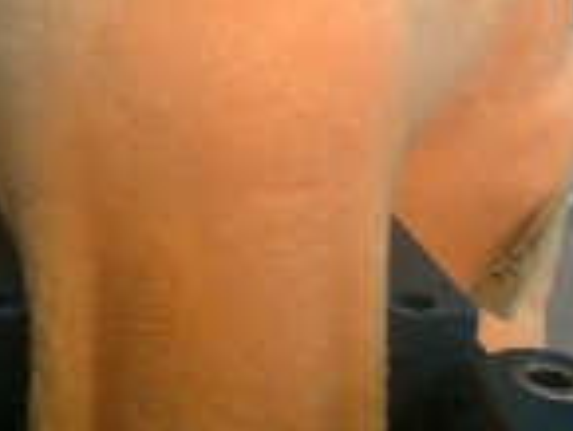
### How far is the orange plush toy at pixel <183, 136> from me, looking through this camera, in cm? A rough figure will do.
7 cm

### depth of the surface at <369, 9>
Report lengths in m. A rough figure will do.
0.08 m

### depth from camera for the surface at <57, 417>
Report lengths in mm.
74 mm

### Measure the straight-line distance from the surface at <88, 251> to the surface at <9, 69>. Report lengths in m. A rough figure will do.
0.02 m

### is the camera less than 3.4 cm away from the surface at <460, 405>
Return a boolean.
false

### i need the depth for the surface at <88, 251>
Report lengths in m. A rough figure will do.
0.07 m

